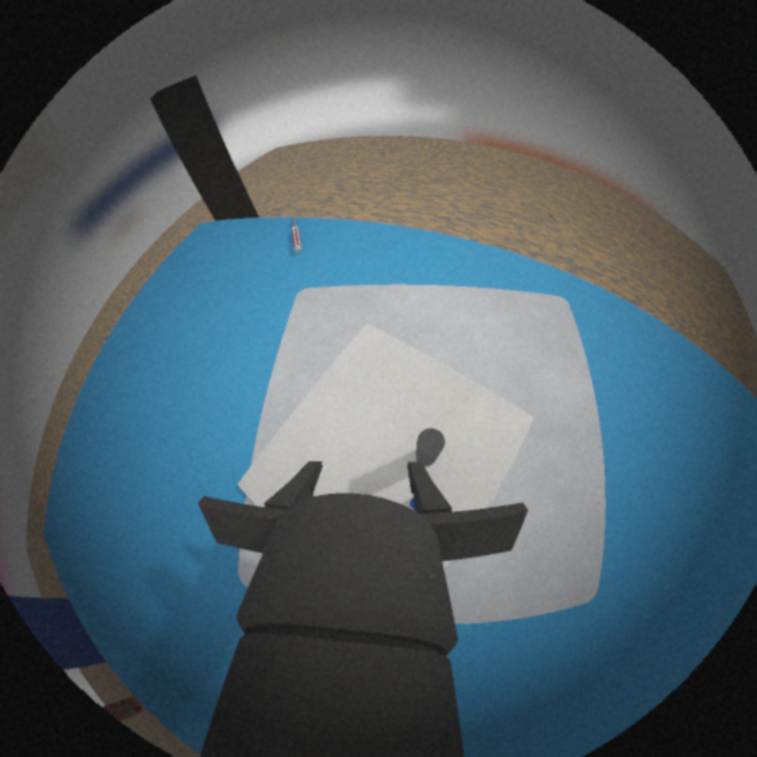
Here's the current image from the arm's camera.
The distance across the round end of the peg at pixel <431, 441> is 0.017 meters.
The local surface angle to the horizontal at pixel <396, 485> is 0°.
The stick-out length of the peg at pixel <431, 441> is 0.058 meters.
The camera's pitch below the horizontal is 64°.
